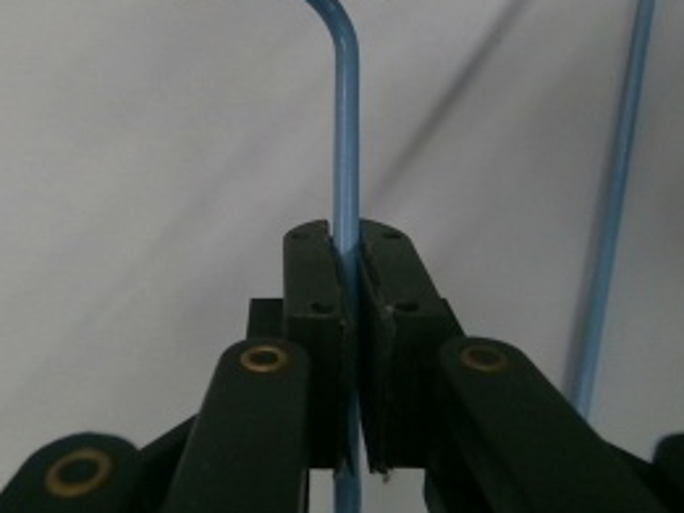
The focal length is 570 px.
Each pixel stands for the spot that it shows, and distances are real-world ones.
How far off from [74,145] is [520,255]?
0.140 meters

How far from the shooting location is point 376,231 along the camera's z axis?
0.364 ft

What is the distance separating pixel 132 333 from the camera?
154 mm

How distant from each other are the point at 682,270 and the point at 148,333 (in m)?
0.144

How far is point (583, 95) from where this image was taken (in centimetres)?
17.7

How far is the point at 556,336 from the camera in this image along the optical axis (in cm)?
15.3

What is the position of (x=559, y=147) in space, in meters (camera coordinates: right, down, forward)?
(0.063, -0.032, 0.171)

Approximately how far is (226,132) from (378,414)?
0.119 meters

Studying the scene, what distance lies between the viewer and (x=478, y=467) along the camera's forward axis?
0.063 meters

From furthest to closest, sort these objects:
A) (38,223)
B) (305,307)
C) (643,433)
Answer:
(38,223) → (643,433) → (305,307)

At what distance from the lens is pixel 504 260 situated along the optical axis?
0.160 meters

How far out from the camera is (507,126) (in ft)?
0.570

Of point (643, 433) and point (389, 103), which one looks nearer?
point (643, 433)

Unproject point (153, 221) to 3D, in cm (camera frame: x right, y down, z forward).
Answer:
(-5.7, -1.1, 16.6)

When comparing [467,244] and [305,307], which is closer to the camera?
[305,307]

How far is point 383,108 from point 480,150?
3.2 centimetres

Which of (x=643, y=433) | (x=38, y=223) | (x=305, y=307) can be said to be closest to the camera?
(x=305, y=307)

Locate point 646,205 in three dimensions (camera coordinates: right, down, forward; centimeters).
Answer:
(8.3, -1.4, 16.4)

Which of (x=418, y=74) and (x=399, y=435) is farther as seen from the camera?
(x=418, y=74)

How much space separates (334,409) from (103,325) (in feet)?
0.323

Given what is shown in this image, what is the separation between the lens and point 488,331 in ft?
0.503

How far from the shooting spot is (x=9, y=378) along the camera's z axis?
151mm

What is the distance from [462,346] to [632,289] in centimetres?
9.9
